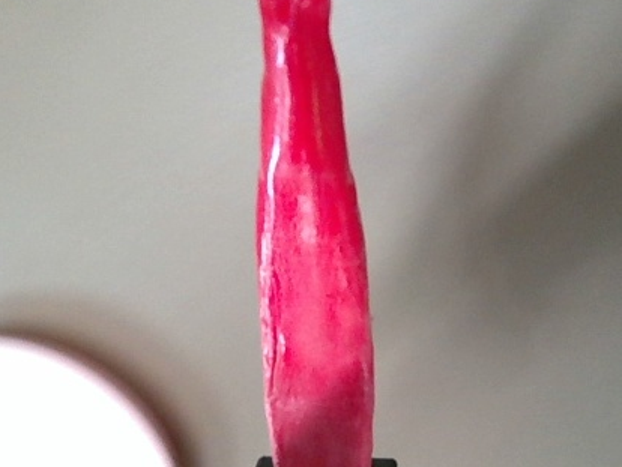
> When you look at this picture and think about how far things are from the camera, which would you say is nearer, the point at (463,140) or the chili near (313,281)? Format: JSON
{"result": "chili near (313,281)"}
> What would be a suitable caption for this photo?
Close-up of a glossy, chili-like red object above a grey surface.
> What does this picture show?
A long, glossy red object resembling a chili pepper is seen close up over a plain grey surface, with part of a round white item in a corner.
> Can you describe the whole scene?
A shiny, tapering red object that looks like a chili runs from the top edge to the bottom edge, with small dark tips on either side of its lower end. Behind it is a plain greyish surface with soft shadows on the right. Part of a bright white round item, probably a plate, shows at the bottom left.
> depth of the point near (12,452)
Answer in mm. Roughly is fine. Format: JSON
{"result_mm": 383}
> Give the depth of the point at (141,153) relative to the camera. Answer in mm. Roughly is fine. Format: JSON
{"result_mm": 300}
